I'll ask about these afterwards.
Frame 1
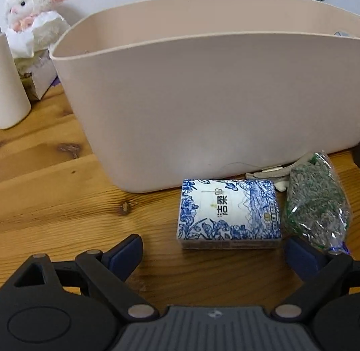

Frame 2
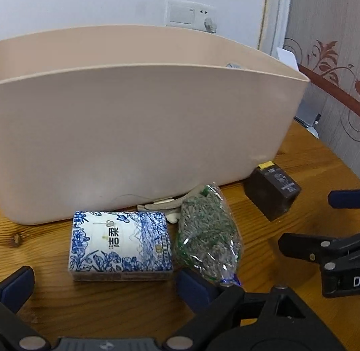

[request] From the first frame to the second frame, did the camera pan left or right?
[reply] Right
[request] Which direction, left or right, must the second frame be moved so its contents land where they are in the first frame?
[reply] Right
